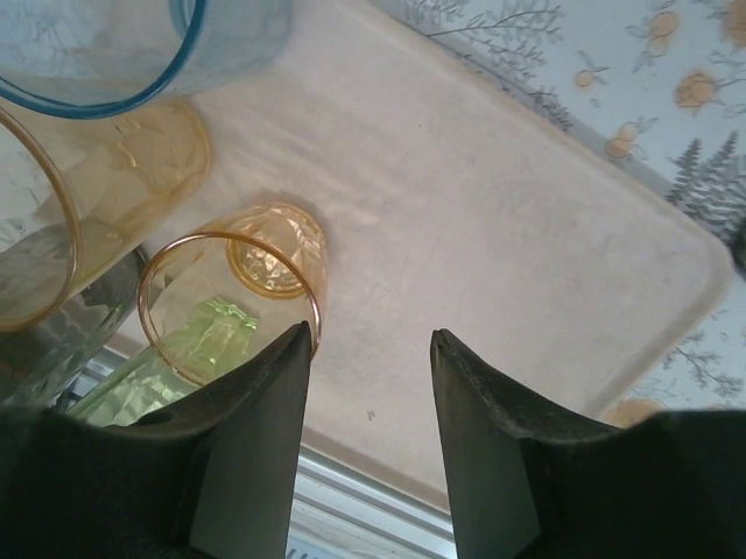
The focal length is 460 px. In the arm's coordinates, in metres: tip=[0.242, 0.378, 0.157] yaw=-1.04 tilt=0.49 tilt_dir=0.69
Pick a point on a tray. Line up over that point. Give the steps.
Tray: pixel (472, 221)
Spot straight below the gripper: (393, 223)
Error right in the picture: about 0.046 m
Error up in the picture: about 0.002 m
Picture right, in the arm's axes = (cos(yaw), sin(yaw)) = (cos(-1.04), sin(-1.04)) = (0.506, -0.862)
Picture up, in the arm's axes = (-sin(yaw), cos(yaw)) = (0.862, 0.506)
Move = error right * picture right + error up * picture up = 0.046 * (0.506, -0.862) + 0.002 * (0.862, 0.506) = (0.025, -0.039) m
Goal = tip + move = (0.242, 0.378) + (0.025, -0.039) = (0.267, 0.339) m
Distance to move = sqrt(0.025^2 + (-0.039)^2) = 0.046 m
Lined up already (within 0.02 m)? 0.046 >= 0.02, so no
